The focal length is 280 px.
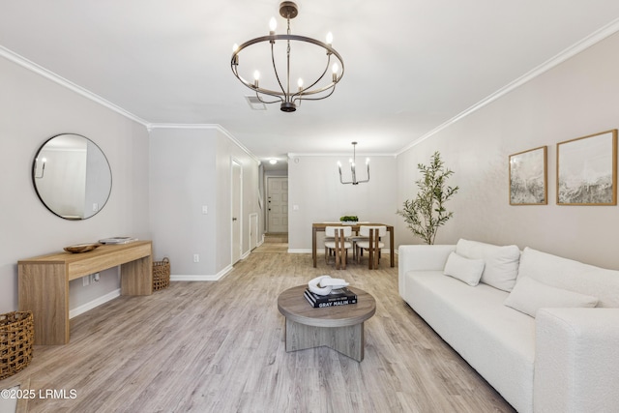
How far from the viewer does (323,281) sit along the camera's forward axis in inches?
91.7

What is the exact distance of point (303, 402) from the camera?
5.51ft

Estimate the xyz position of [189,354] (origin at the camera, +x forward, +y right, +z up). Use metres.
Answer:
(2.24, -0.95, -1.17)

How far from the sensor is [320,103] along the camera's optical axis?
3385 mm

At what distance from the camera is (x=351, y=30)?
2.01 metres

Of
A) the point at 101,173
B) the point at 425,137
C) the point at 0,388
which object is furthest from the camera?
the point at 425,137

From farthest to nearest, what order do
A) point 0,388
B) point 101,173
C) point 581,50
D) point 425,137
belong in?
point 425,137
point 101,173
point 581,50
point 0,388

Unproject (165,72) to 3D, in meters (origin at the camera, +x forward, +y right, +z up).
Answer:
(2.62, -1.33, 1.24)

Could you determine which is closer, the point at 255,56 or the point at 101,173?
the point at 255,56

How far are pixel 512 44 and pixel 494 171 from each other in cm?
145

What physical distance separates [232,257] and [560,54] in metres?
5.05

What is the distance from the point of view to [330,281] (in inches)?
92.0

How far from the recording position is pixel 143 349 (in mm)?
2314

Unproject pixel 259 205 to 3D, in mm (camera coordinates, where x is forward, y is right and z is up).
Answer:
(8844, -1554, 30)

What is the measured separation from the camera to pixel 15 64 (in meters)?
2.40

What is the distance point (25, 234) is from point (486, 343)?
3.71 m

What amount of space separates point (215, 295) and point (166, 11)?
306cm

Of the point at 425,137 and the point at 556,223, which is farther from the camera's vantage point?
the point at 425,137

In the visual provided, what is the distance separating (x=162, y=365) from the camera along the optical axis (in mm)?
2090

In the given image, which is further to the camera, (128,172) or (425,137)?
(425,137)

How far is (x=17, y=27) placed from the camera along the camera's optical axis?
6.53 ft

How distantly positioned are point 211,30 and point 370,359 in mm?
2680

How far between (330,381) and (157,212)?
3610mm
